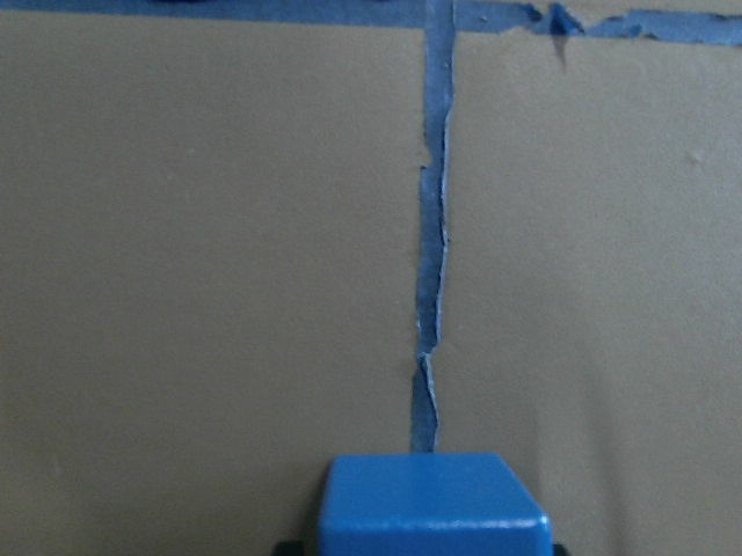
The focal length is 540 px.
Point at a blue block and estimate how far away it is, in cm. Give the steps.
Location: (410, 504)
Edge pixels: (324, 504), (537, 504)
Size in the image = 537 - 324 = 213 px
True size ≈ 4.8 cm
Depth = focal length × true size / size in the image = 540 × 4.8 / 213 = 12.2 cm
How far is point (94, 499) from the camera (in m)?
0.158
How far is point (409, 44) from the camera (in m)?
0.163
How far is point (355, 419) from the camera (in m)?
0.160
